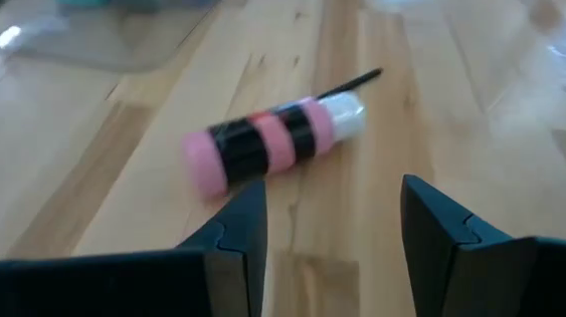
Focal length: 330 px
If a divider were set up midway between the white cap at (x=342, y=104) and the paint bottle at (x=250, y=146), which compartment would the paint bottle at (x=250, y=146) end up in, from the camera's view: right or left? Format: JSON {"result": "left"}
Is pulling the paint bottle at (x=250, y=146) to the right in the photo a way to move it away from the white cap at (x=342, y=104)? Format: JSON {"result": "no"}
